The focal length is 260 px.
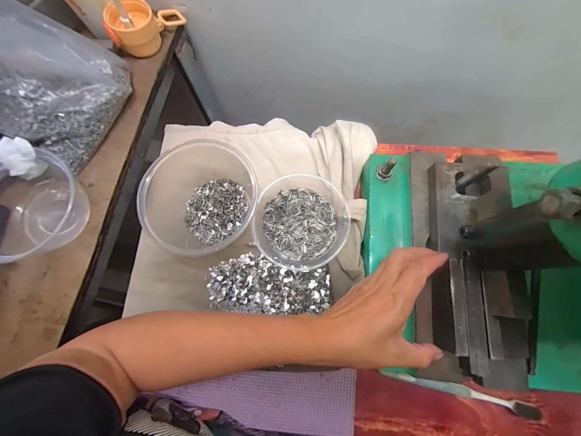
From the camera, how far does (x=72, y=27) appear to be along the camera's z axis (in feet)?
1.33

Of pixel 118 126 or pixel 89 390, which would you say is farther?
pixel 118 126

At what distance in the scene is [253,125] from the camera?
1.410 ft

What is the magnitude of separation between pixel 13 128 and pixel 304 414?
20.53 inches

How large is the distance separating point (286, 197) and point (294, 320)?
16.5 cm

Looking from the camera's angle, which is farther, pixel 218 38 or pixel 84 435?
pixel 218 38

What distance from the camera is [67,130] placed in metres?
0.34

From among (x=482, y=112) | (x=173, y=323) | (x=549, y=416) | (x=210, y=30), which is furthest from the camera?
(x=482, y=112)

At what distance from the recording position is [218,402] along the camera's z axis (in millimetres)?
316

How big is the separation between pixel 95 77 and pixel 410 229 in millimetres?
458

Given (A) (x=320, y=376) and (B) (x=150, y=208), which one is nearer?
(A) (x=320, y=376)

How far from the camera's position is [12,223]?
1.131 feet

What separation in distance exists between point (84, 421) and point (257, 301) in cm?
18.6

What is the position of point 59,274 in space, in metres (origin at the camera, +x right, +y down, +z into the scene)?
(-0.300, 0.073, 0.334)

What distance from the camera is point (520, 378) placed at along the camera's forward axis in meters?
0.26

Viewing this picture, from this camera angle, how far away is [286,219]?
1.116ft

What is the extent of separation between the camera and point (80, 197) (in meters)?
0.37

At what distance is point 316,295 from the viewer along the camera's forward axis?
33.0 cm

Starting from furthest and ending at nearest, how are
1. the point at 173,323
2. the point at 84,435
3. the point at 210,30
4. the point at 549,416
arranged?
1. the point at 210,30
2. the point at 549,416
3. the point at 173,323
4. the point at 84,435

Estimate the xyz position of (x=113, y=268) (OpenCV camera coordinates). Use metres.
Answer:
(-0.285, 0.081, 0.416)

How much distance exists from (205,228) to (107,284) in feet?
0.63

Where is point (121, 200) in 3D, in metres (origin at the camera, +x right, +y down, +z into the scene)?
(-0.252, -0.027, 0.386)

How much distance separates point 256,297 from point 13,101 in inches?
15.69
